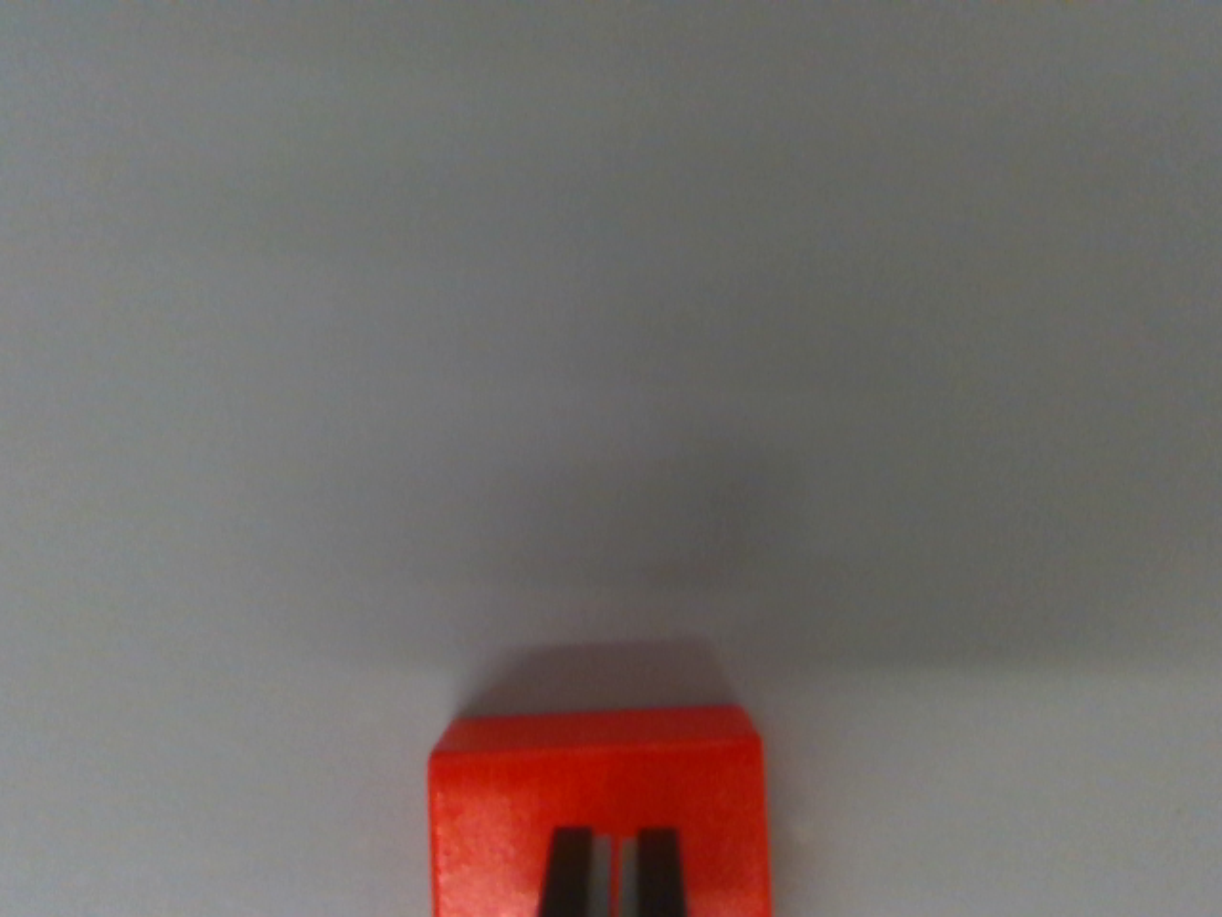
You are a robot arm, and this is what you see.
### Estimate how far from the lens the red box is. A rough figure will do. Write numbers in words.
fifteen centimetres

